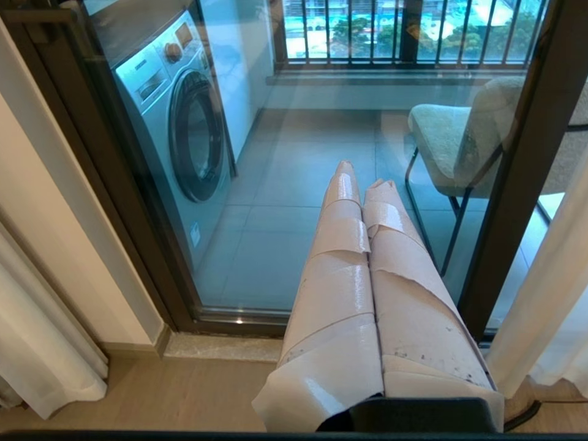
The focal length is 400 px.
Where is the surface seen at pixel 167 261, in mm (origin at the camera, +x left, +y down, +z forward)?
(369, 124, 1194)

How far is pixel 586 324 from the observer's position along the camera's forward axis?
0.96 meters

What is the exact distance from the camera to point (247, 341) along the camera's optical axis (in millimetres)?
1424

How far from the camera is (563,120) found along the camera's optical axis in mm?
723

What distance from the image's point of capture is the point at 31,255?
1085 mm

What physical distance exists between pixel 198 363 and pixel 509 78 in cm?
126.6

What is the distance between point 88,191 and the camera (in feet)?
3.26

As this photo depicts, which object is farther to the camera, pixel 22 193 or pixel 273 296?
pixel 273 296

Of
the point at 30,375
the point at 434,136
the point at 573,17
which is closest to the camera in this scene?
the point at 573,17

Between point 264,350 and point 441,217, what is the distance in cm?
78.1

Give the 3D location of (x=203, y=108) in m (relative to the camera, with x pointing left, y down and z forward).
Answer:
(0.193, -0.239, 0.872)

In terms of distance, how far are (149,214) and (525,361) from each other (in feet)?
3.46

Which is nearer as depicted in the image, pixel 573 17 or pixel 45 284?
pixel 573 17

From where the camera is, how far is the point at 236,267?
4.100ft

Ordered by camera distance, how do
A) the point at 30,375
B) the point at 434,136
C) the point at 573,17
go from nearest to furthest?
1. the point at 573,17
2. the point at 434,136
3. the point at 30,375

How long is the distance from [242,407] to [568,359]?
3.257 ft

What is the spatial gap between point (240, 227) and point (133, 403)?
0.73 m

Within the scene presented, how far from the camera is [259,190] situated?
101.3cm

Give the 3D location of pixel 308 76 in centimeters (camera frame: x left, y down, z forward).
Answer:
(-3.0, -28.2, 78.4)

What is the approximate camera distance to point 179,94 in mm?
855

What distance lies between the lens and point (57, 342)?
3.674 ft

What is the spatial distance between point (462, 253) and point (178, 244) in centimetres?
80.6

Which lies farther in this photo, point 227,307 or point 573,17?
point 227,307
